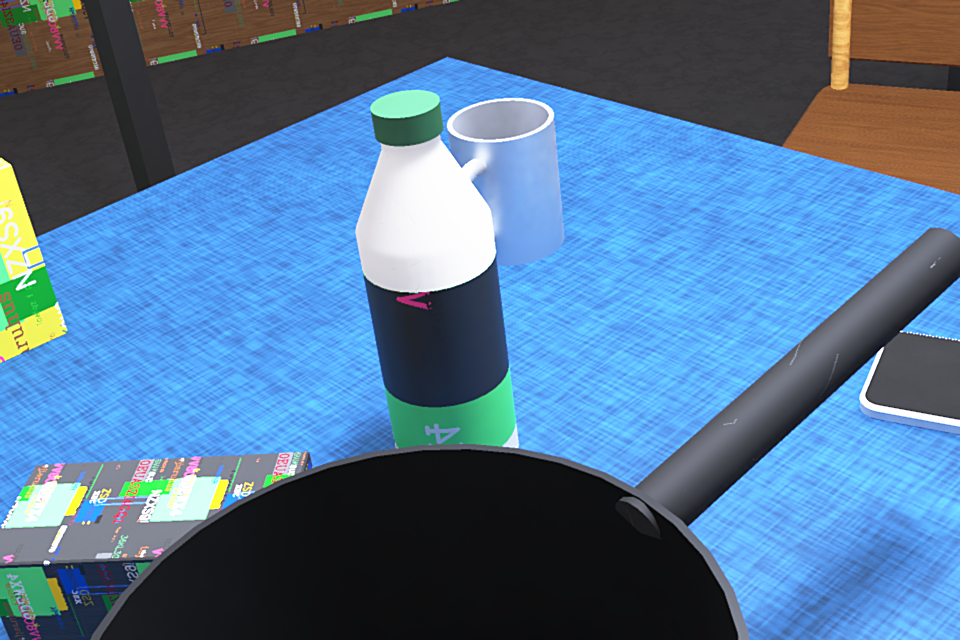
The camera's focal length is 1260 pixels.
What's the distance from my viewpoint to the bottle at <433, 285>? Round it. 55 cm
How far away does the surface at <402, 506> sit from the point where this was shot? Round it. 46 cm
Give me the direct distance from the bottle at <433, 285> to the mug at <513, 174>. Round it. 22 cm
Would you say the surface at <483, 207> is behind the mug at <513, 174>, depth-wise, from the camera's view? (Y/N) N
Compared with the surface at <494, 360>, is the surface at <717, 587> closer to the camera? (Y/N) Y
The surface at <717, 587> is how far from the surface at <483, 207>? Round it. 23 cm
